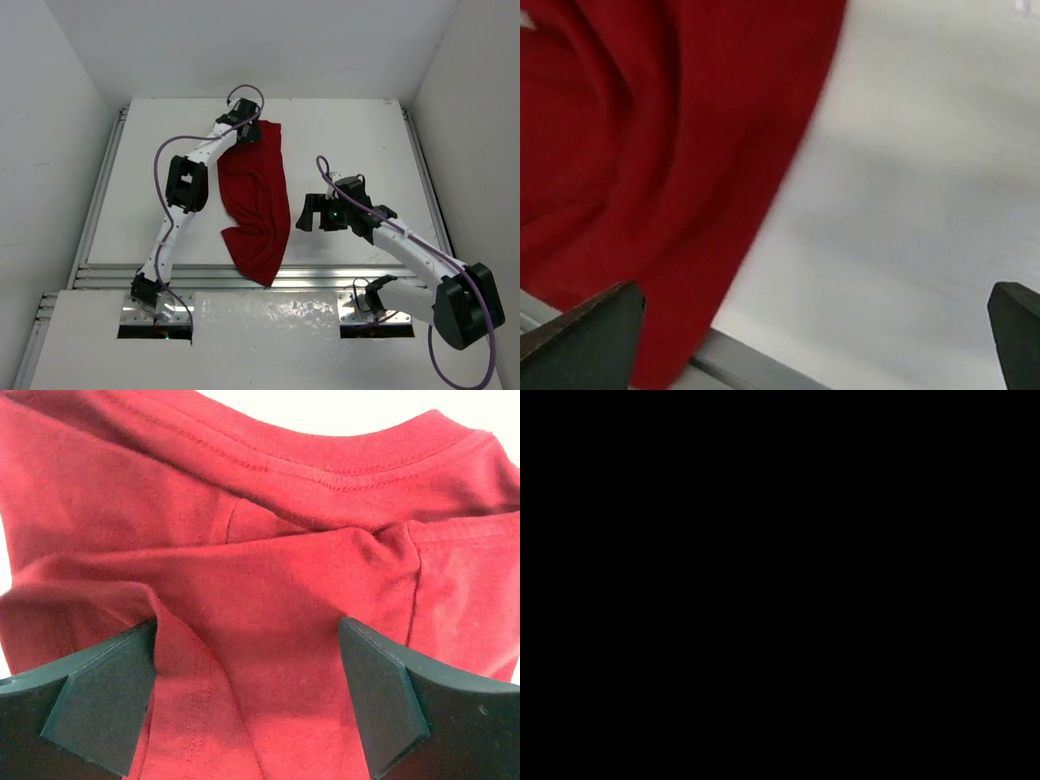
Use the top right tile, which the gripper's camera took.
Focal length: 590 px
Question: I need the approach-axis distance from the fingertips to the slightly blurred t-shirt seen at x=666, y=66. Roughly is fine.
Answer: around 5 in

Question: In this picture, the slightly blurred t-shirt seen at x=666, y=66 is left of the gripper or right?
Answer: left

